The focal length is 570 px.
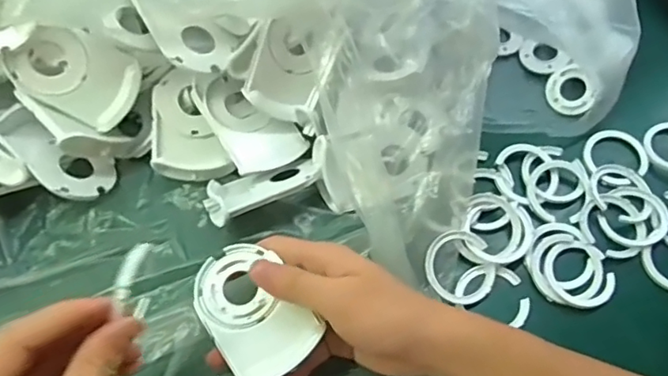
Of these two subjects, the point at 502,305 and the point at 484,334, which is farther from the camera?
the point at 502,305

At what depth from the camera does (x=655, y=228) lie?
398 millimetres

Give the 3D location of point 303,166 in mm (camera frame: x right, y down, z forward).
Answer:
(-21, -16, 429)

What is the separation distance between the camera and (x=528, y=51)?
1.597 feet

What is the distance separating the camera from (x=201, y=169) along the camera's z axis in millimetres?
435

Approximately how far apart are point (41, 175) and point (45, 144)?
0.025 metres

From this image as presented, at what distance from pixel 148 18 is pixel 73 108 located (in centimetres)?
9.0

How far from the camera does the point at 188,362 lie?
1.243 ft

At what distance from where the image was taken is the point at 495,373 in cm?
30.7

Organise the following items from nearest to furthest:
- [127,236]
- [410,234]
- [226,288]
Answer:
1. [226,288]
2. [410,234]
3. [127,236]

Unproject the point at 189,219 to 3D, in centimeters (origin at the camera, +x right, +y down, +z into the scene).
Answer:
(-10.4, 2.4, 43.5)

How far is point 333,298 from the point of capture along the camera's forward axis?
31.7cm

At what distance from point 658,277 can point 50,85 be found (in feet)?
1.498

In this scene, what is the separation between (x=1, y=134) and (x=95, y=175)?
6.2cm

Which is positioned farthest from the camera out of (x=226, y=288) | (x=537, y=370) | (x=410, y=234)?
(x=410, y=234)

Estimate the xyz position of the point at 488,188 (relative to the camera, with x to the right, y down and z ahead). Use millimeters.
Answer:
(121, 0, 430)

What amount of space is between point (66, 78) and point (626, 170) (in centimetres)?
42.4

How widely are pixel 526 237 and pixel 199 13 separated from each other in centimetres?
26.3

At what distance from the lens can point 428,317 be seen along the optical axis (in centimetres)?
31.2

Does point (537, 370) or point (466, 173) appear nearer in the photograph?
point (537, 370)

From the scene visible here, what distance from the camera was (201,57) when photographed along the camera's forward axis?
1.365ft

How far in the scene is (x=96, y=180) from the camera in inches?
17.49

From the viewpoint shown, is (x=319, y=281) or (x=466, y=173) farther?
(x=466, y=173)
